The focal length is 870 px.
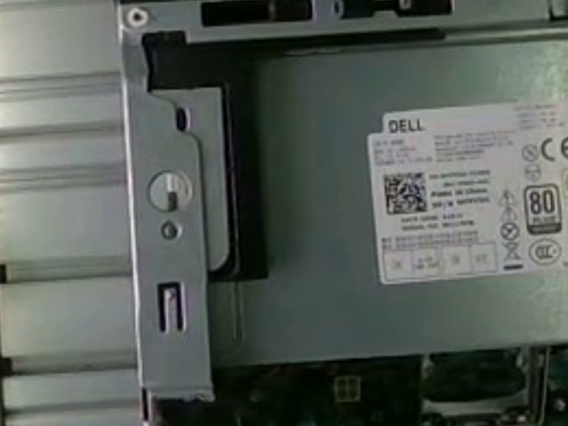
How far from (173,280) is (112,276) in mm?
177

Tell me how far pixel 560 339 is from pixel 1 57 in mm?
248

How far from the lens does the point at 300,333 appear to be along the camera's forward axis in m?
0.222

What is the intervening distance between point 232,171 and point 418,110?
5.1 cm

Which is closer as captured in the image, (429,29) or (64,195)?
(429,29)

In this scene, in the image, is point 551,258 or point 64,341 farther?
point 64,341

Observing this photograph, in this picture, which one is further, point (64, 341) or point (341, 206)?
point (64, 341)

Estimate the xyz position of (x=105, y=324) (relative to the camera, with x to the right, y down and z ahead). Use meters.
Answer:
(-0.077, 0.048, 0.372)

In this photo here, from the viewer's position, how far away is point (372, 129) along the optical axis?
0.726 feet

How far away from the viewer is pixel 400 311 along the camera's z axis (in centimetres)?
22.6

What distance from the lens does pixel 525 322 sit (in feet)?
0.757

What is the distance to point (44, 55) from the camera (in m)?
0.361

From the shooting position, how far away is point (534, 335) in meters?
0.231

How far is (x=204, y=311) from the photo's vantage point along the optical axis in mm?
204

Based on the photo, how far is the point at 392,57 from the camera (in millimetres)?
220

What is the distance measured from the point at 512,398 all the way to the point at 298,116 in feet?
0.665

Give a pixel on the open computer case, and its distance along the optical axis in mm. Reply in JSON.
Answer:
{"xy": [175, 208], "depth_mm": 201}

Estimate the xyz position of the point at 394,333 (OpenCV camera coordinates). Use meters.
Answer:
(0.026, 0.029, 0.226)
